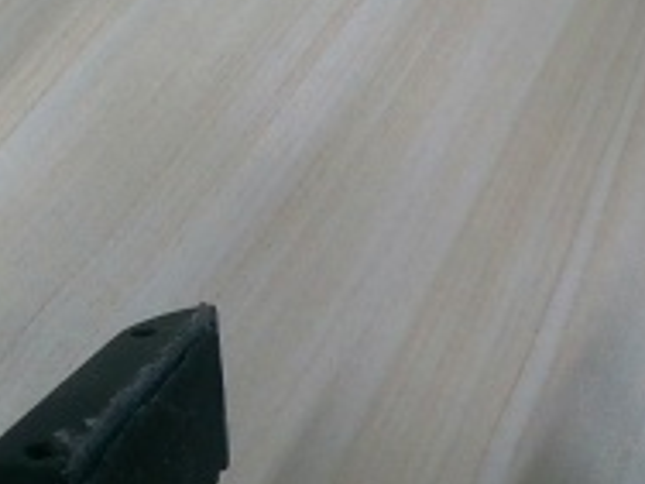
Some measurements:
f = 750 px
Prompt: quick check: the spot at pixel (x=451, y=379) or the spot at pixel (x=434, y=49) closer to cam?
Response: spot at pixel (x=451, y=379)

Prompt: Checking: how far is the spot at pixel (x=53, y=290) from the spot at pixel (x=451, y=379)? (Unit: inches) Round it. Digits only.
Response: 3

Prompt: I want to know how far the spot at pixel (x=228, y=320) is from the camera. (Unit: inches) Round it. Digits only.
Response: 5

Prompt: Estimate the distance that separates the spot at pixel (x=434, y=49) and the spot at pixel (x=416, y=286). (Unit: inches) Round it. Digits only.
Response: 2

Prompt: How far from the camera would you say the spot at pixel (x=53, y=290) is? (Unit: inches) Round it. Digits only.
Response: 5

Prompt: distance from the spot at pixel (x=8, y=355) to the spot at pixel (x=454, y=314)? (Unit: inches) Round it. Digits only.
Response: 3

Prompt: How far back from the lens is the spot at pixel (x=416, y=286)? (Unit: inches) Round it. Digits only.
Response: 5

